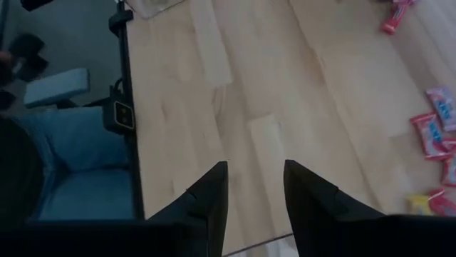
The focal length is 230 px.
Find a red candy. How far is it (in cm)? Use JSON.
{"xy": [425, 122], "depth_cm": 30.1}
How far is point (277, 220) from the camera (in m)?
0.321
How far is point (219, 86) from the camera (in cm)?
40.6
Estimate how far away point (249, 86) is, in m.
0.391
